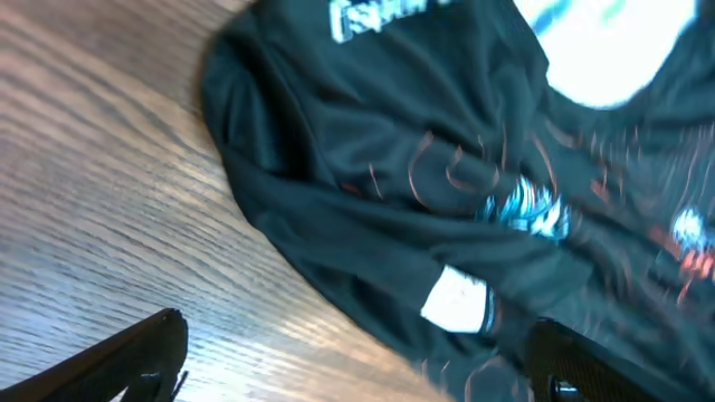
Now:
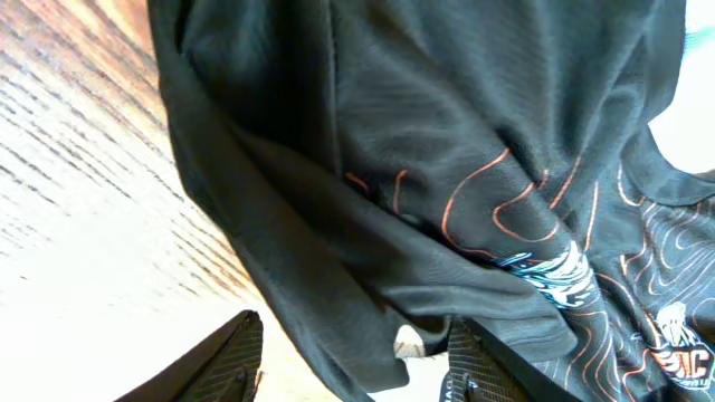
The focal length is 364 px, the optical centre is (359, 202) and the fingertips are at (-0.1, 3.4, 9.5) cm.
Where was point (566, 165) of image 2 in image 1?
[494, 132]
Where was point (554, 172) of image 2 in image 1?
[487, 139]
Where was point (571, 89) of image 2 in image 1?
[465, 85]
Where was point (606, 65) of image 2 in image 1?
[475, 64]
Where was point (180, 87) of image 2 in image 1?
[236, 167]
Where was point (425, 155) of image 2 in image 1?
[379, 156]
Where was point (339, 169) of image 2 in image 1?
[334, 183]
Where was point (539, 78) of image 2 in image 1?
[438, 87]
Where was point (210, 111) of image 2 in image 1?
[257, 174]
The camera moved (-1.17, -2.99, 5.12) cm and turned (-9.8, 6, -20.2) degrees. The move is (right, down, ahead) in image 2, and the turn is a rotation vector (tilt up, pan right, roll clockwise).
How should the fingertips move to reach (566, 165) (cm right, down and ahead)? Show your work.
Same point in image 1: (494, 132)
Lens distortion: small
Without the rotation = (494, 132) rotated by (9.8, -6, 20.2) degrees = (483, 115)
Shift in x = 483 - 566 = -83 px
Pixels from centre = 483 - 359 = 124 px
Depth = (focal length * move right - pixels from centre * move ahead) / shift = (364 * (-1.17) - 124 * 5.12) / (-83) = (-425.88 - 634.88) / (-83) = -1060.76 / (-83) = 12.8 cm
Right of the camera = (x - centre x) * depth / focal length = (566 - 359) * 12.8 / 364 = 7.3 cm
Down from the camera = (y - centre y) * depth / focal length = (165 - 202) * 12.8 / 364 = -1.3 cm
From the fingertips = (right, down, depth) - fingertips = (7.3, -1.3, 12.8) - (-0.1, 3.4, 9.5) = (7.4, -4.7, 3.3) cm
Between the fingers? no
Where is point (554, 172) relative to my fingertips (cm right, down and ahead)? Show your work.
Same point in image 1: (487, 139)
Lens distortion: small
Without the rotation = (487, 139) rotated by (9.8, -6, 20.2) degrees = (474, 119)
Shift in x = 474 - 554 = -80 px
Pixels from centre = 474 - 359 = 115 px
Depth = (focal length * move right - pixels from centre * move ahead) / shift = (364 * (-1.17) - 115 * 5.12) / (-80) = (-425.88 - 588.8) / (-80) = -1014.68 / (-80) = 12.7 cm
Right of the camera = (x - centre x) * depth / focal length = (554 - 359) * 12.7 / 364 = 6.8 cm
Down from the camera = (y - centre y) * depth / focal length = (172 - 202) * 12.7 / 364 = -1.0 cm
From the fingertips = (right, down, depth) - fingertips = (6.8, -1.0, 12.7) - (-0.1, 3.4, 9.5) = (6.9, -4.4, 3.2) cm
Between the fingers? no
